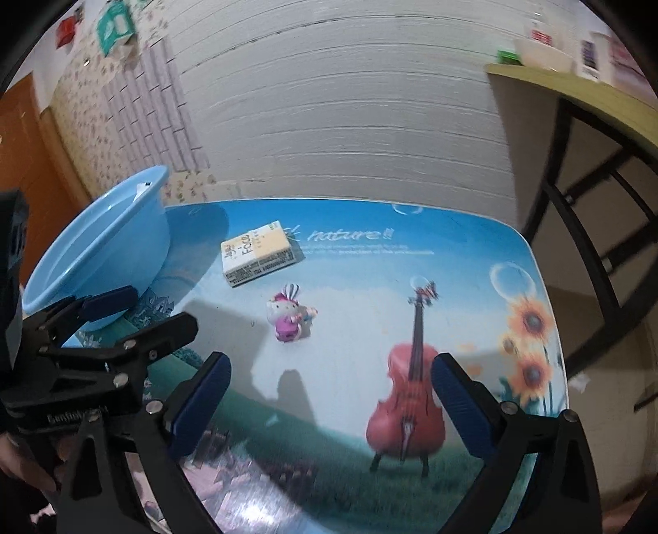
proximity winner the spot at pixel (165, 330) vs the spot at pixel (339, 354): spot at pixel (165, 330)
proximity winner the spot at pixel (189, 173) vs the spot at pixel (316, 469): spot at pixel (316, 469)
proximity winner the spot at pixel (376, 185) vs the spot at pixel (221, 474): spot at pixel (221, 474)
range the spot at pixel (165, 330) to the spot at pixel (221, 474) (metres): 0.09
the spot at pixel (504, 298) camera depth (metres): 0.17
